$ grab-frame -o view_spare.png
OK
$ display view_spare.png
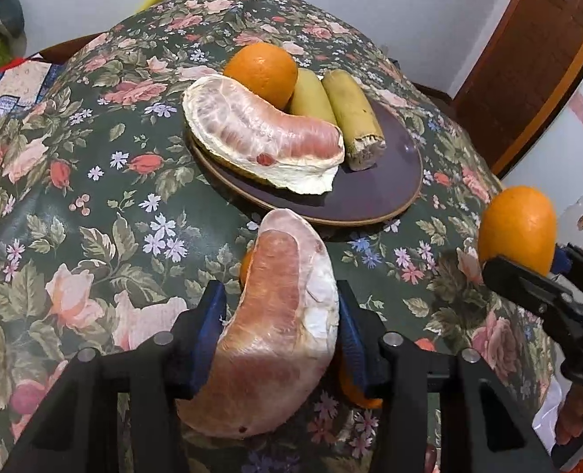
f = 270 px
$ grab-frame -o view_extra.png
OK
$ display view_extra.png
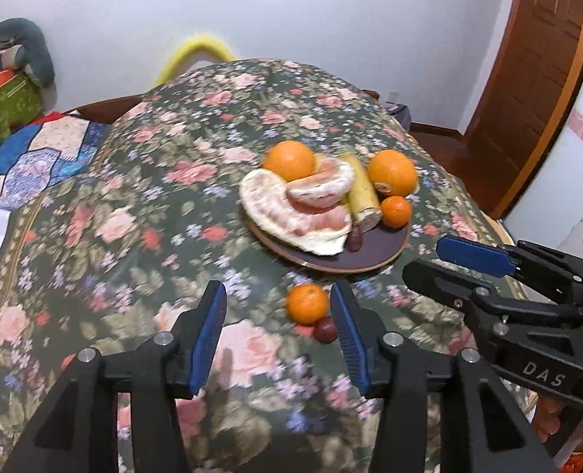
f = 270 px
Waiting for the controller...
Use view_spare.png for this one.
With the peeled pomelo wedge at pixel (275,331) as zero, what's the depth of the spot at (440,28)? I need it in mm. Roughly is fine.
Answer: ~1152 mm
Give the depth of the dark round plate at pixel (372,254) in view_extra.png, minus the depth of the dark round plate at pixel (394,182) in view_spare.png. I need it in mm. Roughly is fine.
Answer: 66 mm
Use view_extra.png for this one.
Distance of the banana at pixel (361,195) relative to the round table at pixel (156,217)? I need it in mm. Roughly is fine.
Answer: ~216 mm
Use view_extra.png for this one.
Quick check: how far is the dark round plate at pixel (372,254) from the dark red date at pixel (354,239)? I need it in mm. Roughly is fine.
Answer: ~24 mm
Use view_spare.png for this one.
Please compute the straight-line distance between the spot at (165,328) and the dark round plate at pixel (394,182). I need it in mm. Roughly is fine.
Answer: ~186 mm
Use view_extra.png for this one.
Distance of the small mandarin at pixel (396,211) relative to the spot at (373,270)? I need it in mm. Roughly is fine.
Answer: ~70 mm
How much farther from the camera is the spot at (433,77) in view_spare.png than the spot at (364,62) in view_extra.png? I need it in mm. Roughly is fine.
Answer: 309 mm
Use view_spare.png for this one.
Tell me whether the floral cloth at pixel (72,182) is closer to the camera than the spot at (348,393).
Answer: nope
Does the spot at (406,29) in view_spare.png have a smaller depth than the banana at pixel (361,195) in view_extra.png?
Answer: nope
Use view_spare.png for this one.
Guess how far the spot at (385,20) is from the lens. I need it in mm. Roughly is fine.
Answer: ~1193 mm
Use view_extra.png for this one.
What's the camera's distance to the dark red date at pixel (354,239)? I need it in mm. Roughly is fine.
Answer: ~269 mm
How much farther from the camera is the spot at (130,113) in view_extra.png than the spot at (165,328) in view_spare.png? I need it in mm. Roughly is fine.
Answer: 393 mm
